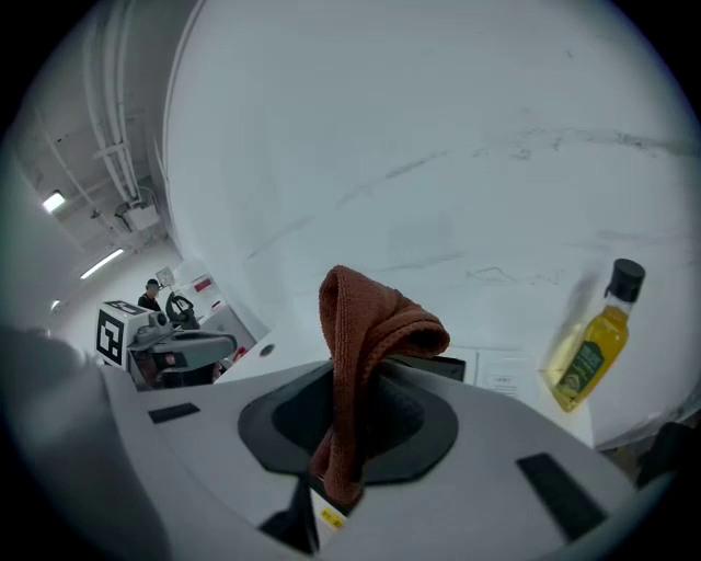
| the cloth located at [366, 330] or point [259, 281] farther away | Point [259, 281] |
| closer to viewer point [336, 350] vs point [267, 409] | Point [267, 409] |
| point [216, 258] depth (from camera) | 29.5 inches |
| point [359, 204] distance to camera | 7.8 inches |
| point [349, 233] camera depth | 9.1 inches |
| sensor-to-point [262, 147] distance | 8.9 inches |
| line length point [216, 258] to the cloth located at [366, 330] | 39.7 inches |
